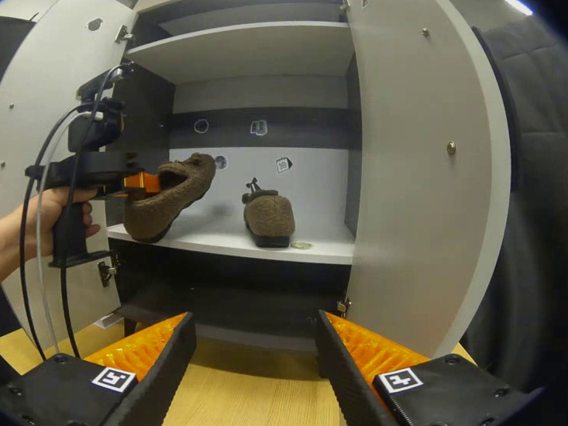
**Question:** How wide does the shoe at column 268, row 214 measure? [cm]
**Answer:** About 7.8 centimeters

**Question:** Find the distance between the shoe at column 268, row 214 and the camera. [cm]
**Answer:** About 37.7 centimeters

